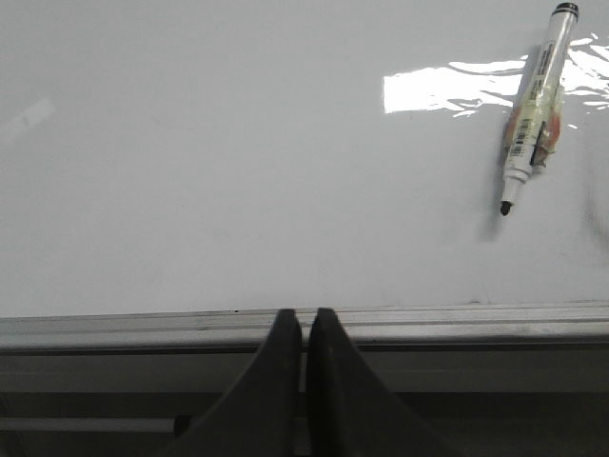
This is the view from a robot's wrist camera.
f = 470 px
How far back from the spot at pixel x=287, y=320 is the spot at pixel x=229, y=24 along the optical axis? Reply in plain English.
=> The spot at pixel x=229, y=24 sits 23.9 centimetres further back.
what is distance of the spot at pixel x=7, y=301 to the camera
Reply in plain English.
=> Around 30.5 centimetres.
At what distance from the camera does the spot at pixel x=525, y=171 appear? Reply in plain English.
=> About 26.8 centimetres from the camera.
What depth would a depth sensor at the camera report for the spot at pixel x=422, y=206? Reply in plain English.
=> Roughly 29.1 centimetres.
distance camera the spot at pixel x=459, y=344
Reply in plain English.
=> Around 26.5 centimetres.
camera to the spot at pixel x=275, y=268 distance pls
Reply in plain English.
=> It's about 29.1 centimetres away.
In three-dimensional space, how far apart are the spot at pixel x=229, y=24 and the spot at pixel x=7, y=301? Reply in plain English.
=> approx 24.0 centimetres
